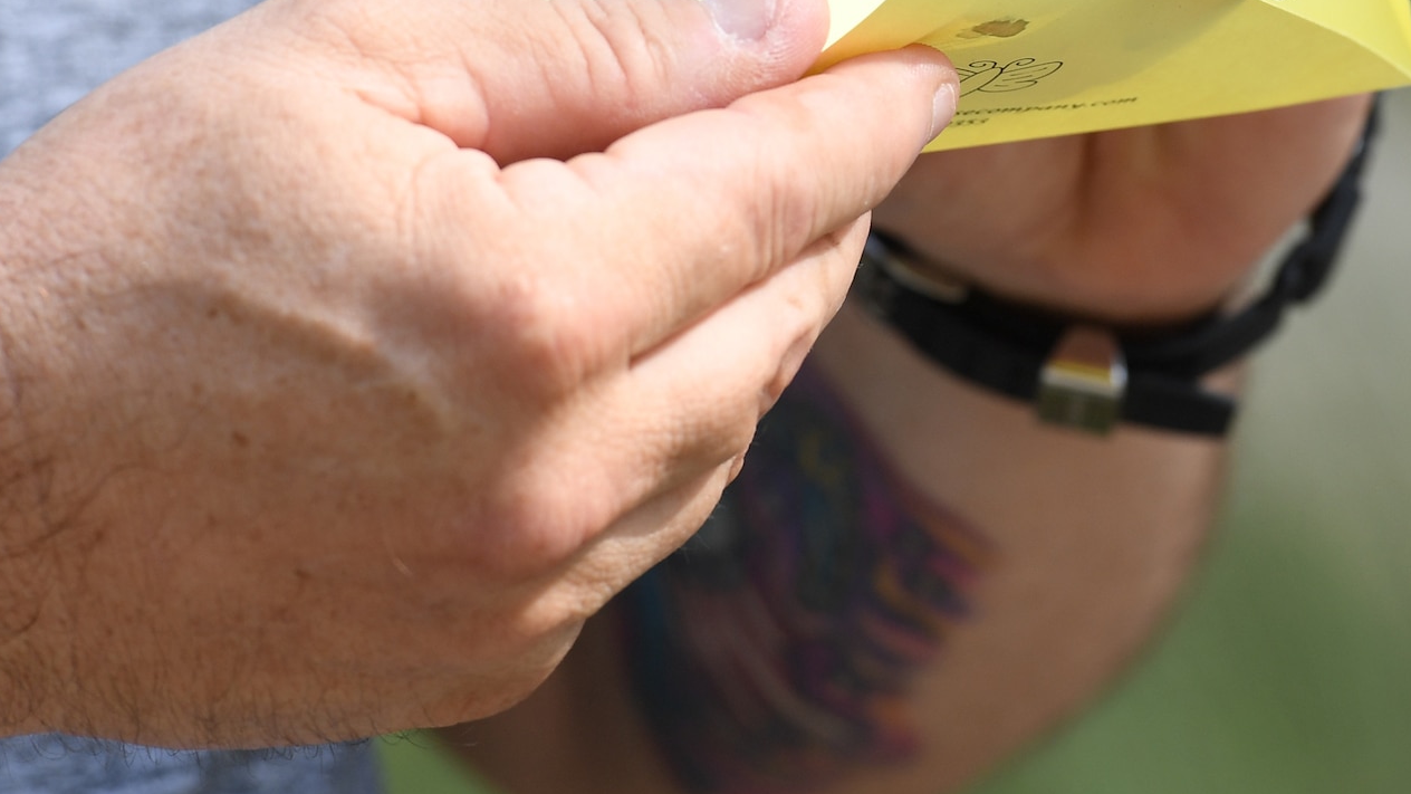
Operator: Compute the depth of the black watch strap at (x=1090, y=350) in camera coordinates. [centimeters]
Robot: Depth: 37 centimeters.
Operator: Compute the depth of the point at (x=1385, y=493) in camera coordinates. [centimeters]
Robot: Depth: 47 centimeters.
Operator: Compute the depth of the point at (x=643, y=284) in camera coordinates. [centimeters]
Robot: Depth: 26 centimeters.
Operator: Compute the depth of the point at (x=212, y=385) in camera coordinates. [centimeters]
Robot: Depth: 25 centimeters.
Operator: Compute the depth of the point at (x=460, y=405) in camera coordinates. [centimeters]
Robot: Depth: 26 centimeters.
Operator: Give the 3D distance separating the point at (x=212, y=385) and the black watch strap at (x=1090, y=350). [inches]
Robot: Roughly 7 inches in a straight line.
